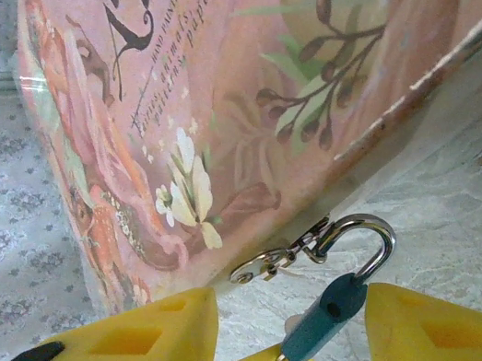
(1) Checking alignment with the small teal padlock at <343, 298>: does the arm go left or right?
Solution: Hmm, right.
